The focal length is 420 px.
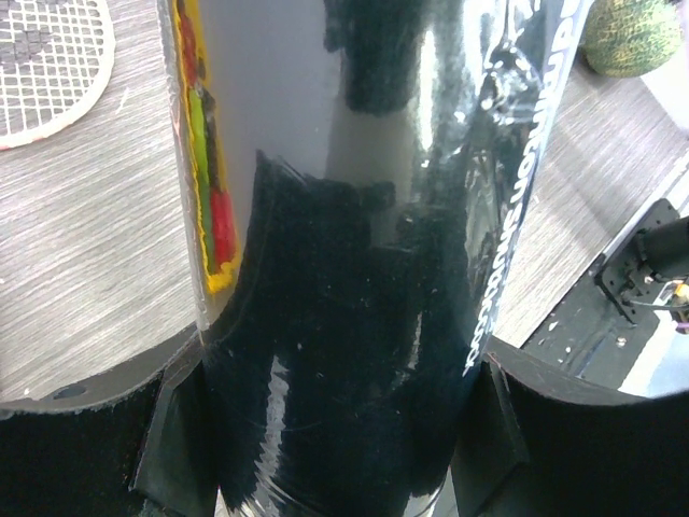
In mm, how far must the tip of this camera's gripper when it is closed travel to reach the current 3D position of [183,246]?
207

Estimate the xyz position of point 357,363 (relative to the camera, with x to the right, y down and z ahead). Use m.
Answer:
(0.002, 0.017, 0.069)

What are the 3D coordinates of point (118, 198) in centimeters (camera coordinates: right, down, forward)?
(-16.7, -4.6, 30.9)

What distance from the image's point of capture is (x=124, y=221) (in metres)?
0.306

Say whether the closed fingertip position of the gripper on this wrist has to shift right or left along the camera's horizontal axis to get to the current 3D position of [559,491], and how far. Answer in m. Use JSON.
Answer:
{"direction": "right", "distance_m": 0.036}

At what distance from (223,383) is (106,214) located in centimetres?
27.2

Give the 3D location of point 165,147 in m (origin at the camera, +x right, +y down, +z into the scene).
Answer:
(-0.143, -0.090, 0.333)

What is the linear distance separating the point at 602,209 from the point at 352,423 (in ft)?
1.787

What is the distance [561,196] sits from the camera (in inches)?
19.30

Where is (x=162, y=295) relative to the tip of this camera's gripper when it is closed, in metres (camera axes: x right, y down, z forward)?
(-0.128, 0.007, 0.152)

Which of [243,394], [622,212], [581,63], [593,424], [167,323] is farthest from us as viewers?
[581,63]

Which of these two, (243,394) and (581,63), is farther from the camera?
(581,63)

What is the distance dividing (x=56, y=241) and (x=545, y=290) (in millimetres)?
436

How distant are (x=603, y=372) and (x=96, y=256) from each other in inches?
18.75

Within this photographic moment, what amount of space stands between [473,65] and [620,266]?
0.523 meters

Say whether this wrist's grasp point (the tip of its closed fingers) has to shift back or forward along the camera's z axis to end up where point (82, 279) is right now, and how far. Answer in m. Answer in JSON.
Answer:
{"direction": "forward", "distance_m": 0.136}

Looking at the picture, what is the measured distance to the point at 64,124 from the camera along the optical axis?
30.4cm

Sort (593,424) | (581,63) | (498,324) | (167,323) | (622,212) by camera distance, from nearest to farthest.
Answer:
(593,424), (167,323), (498,324), (622,212), (581,63)

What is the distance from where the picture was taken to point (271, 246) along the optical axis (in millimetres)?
62

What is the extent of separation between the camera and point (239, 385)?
3.11 inches

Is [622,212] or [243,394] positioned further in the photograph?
[622,212]

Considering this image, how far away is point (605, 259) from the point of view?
0.487 meters

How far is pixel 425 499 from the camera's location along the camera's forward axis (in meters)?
0.099

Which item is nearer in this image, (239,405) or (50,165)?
(239,405)

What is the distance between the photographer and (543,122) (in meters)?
0.061

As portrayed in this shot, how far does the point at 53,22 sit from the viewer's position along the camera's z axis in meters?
0.327
